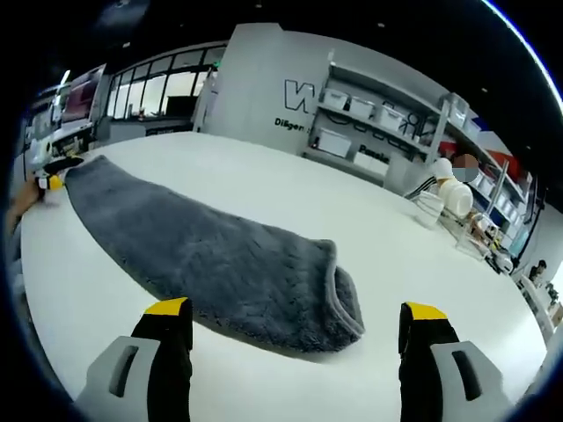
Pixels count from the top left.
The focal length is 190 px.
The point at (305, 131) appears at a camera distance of 2.47 metres.
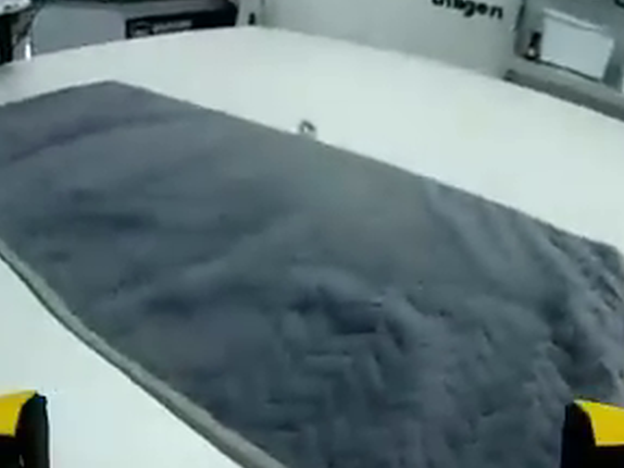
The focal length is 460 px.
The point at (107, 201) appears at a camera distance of 0.33 metres.
